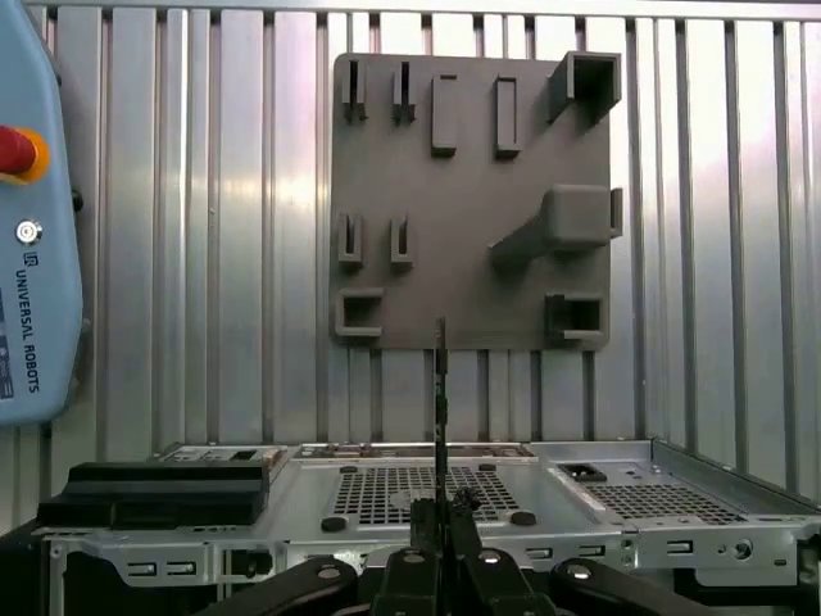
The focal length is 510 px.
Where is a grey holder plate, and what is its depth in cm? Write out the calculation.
Location: (463, 154)
Opposite edges: (475, 348), (477, 60)
Size in the image = sqrt((477 - 475)**2 + (348 - 60)**2) = 288 px
Physical size ~ 21.4 cm
Distance = focal length * physical size / size in the image = 510 * 21.4 / 288 = 37.9 cm
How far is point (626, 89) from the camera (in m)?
0.388
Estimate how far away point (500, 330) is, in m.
0.372
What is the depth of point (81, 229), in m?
0.366
